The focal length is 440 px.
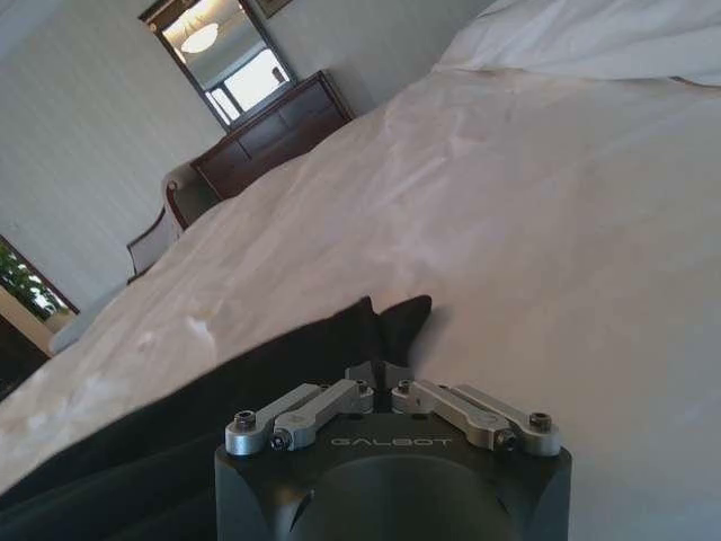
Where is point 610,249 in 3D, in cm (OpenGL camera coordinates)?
(14.8, 1.4, -25.5)

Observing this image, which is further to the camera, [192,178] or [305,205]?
[192,178]

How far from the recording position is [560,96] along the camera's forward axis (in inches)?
21.61

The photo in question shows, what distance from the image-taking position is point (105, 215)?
12.484 feet

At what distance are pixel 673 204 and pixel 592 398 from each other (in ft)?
0.45

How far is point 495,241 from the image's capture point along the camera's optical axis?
33.3 centimetres

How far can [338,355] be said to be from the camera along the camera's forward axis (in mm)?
308

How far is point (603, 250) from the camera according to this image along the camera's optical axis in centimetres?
25.9

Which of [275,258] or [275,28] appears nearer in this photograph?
[275,258]

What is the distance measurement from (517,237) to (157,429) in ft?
1.02

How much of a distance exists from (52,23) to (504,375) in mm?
4173

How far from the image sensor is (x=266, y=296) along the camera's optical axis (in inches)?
20.86

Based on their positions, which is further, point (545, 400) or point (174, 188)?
point (174, 188)

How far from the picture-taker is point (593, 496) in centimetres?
16.8

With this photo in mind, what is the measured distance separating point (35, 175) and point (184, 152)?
1.30 meters

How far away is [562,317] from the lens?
24.0cm

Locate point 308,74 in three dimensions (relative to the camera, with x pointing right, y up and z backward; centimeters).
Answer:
(-35.8, 150.5, -331.4)
